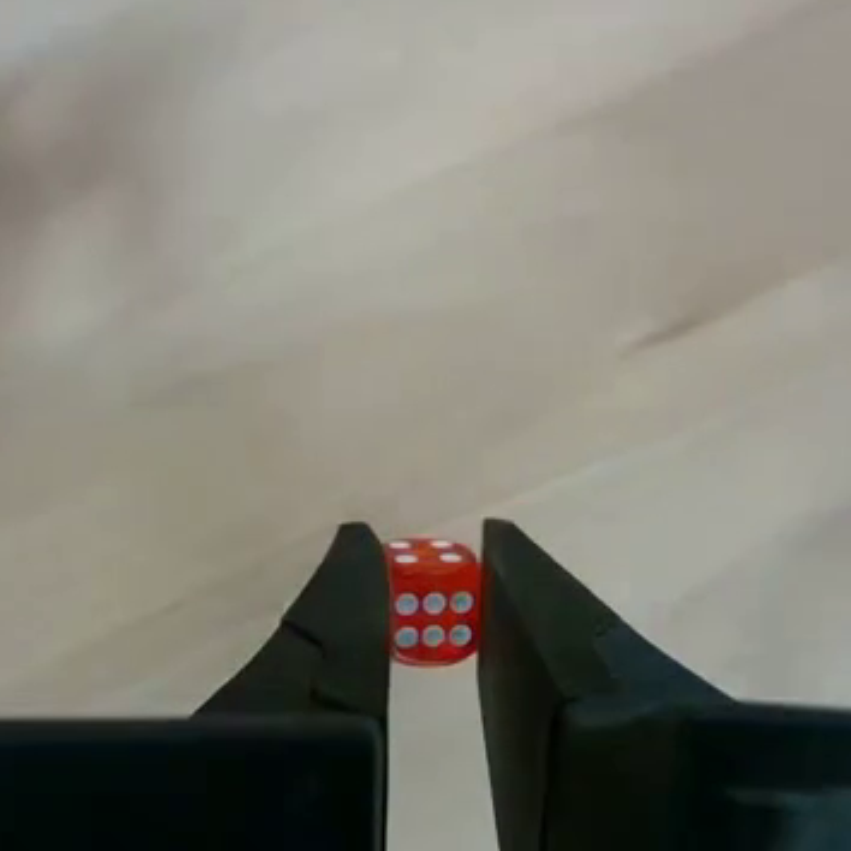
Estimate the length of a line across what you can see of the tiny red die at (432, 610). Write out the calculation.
True size ≈ 1.5 cm
Edge pixels: (432, 539), (432, 664)
Size in pixels = 664 − 539 = 125 px
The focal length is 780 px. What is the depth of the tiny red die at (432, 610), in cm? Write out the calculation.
Distance = focal length × true size ÷ size in pixels = 780 × 1.5 ÷ 125 = 9.4 cm
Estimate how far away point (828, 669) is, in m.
0.18
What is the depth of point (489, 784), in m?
0.07
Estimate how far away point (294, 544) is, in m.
0.15
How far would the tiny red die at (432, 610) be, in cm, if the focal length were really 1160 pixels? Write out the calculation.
Distance = focal length × true size ÷ size in pixels = 1160 × 1.5 ÷ 125 = 13.9 cm
